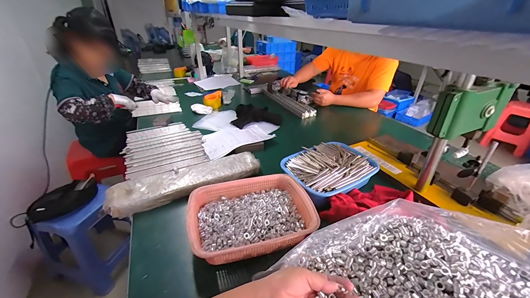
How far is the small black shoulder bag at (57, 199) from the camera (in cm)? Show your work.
Edges: (27, 216), (97, 184)
Real span ≈ 35.4 cm
Span in pixels = √((97 − 27)² + (216 − 184)²) = 77 px
Focal length ≈ 230 px
Distance = focal length × real span / span in pixels = 230 × 35.4 / 77 = 105.7 cm
